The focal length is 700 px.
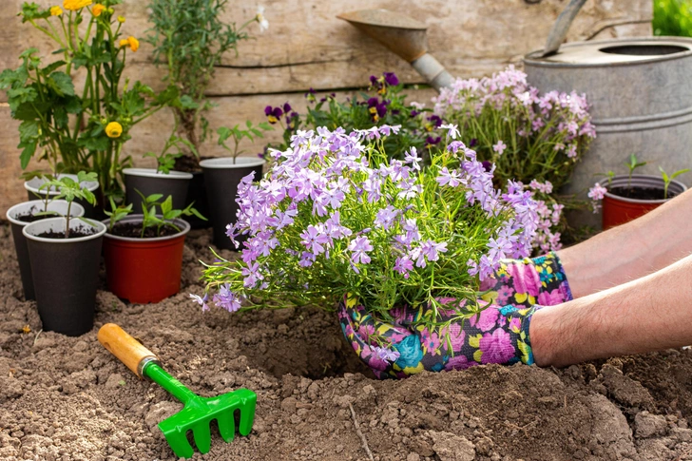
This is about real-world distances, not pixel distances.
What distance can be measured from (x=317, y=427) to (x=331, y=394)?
11 centimetres

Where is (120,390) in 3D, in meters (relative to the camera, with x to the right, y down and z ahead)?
(-0.54, 0.38, 1.68)

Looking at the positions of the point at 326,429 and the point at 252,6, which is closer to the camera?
the point at 326,429

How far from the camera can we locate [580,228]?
275 centimetres

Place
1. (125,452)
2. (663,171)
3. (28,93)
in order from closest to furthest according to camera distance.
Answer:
(125,452), (28,93), (663,171)

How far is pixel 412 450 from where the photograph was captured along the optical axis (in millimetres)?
1367

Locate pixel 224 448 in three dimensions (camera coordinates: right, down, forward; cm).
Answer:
(-25, 46, 146)

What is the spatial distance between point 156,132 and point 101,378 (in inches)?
51.5

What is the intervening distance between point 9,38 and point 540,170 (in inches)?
80.2

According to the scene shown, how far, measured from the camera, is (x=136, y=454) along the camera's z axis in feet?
4.74

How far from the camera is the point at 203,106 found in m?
2.70

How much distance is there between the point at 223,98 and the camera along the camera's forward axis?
284 centimetres

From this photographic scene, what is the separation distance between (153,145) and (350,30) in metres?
0.94

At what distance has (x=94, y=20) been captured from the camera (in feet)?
7.97

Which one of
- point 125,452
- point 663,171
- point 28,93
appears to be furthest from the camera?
point 663,171

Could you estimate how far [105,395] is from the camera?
5.45ft

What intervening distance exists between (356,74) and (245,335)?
147cm

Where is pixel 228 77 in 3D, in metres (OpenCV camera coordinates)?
(-0.47, -0.62, 2.82)

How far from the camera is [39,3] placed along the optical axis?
2553 mm

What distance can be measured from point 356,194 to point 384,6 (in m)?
1.60

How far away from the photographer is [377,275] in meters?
1.56

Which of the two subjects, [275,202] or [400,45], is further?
[400,45]

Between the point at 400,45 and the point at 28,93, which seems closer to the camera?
the point at 28,93
